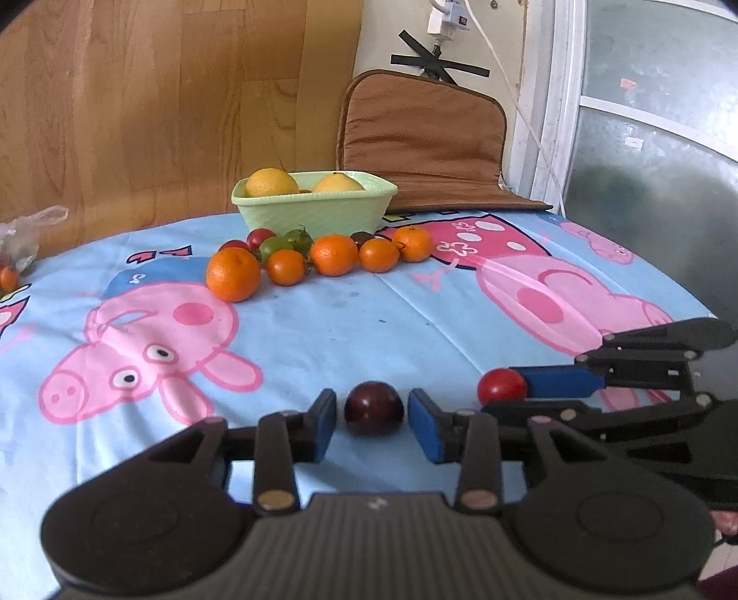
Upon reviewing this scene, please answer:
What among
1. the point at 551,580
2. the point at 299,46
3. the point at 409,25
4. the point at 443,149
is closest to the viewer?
the point at 551,580

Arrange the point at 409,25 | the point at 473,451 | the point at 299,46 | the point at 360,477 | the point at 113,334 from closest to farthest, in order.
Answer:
the point at 473,451
the point at 360,477
the point at 113,334
the point at 299,46
the point at 409,25

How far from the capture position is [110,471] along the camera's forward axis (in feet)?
0.177

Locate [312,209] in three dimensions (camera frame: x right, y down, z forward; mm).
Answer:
(-62, -102, 311)

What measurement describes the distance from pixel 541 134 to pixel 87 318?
849 millimetres

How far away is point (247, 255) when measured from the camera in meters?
0.237

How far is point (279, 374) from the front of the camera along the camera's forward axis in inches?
7.20

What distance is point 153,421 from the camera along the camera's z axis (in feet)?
0.464

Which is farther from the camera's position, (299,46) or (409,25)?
(409,25)

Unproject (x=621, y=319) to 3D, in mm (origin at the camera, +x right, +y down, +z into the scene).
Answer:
(226, 2, 263)

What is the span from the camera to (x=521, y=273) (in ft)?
1.019

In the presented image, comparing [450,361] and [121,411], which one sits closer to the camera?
[121,411]

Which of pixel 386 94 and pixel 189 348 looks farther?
pixel 386 94

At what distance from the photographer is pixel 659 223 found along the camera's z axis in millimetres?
454

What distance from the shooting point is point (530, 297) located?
10.78 inches

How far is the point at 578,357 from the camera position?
0.160 meters

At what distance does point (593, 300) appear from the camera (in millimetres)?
284

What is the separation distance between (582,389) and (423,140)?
0.536 metres

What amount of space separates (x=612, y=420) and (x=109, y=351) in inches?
10.99

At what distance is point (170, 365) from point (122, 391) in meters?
0.035

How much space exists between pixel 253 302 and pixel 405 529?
21.9cm

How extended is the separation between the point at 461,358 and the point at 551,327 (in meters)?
0.091

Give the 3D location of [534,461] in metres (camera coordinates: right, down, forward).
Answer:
(0.041, 0.038, 0.078)
